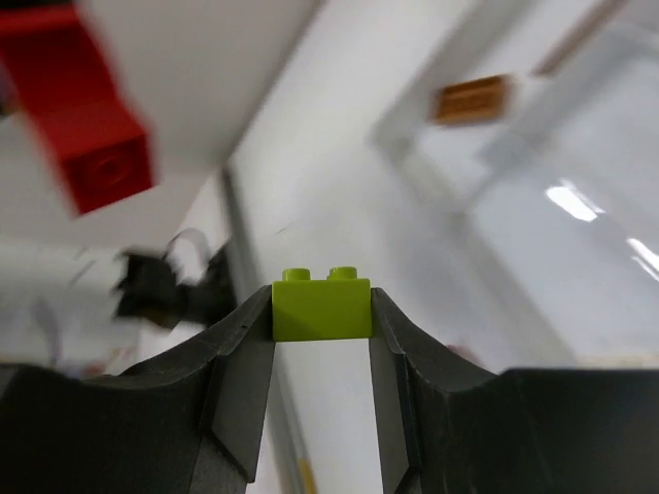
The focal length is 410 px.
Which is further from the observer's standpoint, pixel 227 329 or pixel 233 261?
pixel 233 261

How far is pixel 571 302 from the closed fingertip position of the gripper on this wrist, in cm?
16.1

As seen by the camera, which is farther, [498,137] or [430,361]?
[498,137]

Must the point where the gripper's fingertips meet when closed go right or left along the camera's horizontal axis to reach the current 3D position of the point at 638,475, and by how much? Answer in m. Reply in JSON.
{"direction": "right", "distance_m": 0.028}

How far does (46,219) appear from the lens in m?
0.71

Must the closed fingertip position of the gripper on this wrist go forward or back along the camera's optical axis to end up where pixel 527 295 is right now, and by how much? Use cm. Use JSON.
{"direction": "forward", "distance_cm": 10.0}

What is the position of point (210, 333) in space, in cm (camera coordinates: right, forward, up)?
(-3.1, 9.7, -2.2)

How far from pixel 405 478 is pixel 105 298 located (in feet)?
1.63

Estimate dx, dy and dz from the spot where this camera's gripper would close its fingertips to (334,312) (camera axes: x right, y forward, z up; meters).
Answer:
(0.004, -0.022, -0.002)

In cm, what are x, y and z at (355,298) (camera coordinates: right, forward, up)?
(0.5, 12.7, -1.7)

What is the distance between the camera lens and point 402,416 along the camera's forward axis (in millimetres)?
66

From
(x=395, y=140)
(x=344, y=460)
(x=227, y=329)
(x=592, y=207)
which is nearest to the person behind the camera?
(x=227, y=329)

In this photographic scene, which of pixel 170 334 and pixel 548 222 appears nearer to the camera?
pixel 548 222

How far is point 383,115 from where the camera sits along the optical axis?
0.36 meters

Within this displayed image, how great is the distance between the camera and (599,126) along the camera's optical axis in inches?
9.38

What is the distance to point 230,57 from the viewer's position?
633 millimetres

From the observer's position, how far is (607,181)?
229mm

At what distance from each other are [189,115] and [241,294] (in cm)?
33.5

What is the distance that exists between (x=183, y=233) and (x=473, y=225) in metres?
0.63

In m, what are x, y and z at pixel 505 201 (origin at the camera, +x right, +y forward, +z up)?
(0.114, 0.275, 0.029)

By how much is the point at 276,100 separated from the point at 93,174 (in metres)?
0.51

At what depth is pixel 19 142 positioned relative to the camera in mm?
606

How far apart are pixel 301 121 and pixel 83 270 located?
318 millimetres

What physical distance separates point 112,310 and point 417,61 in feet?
1.45

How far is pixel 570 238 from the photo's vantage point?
0.777 ft

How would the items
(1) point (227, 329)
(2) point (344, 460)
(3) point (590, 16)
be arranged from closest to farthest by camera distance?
(1) point (227, 329)
(3) point (590, 16)
(2) point (344, 460)

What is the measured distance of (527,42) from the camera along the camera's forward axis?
29.1 centimetres
